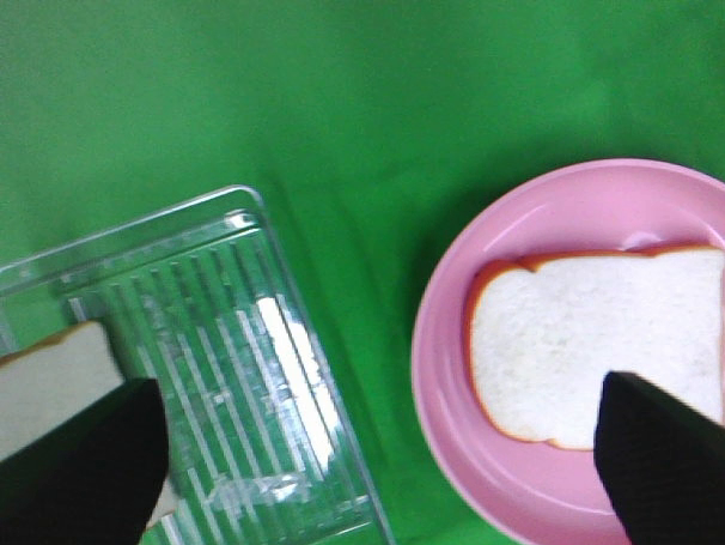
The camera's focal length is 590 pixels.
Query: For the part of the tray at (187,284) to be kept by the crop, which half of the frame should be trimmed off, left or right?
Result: right
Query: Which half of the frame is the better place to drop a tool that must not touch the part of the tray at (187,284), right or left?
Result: right
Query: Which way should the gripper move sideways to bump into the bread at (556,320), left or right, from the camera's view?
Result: right
